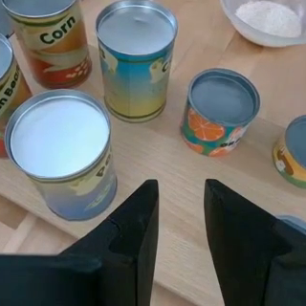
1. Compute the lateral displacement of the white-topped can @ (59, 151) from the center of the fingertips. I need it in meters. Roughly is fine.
left 0.07
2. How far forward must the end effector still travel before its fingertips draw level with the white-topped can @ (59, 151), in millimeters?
85
